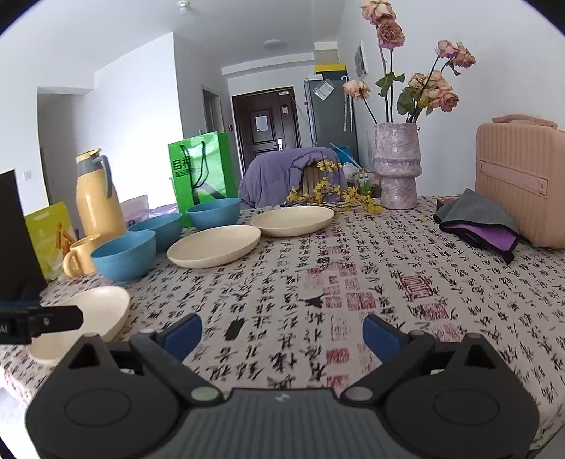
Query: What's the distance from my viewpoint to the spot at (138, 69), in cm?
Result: 228.8 centimetres
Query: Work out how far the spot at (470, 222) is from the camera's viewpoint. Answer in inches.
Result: 16.0 inches
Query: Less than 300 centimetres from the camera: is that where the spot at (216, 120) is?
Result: no
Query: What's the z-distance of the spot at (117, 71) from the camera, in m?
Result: 2.287 metres
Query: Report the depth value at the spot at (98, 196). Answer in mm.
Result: 607 millimetres
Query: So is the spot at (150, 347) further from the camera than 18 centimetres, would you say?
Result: no
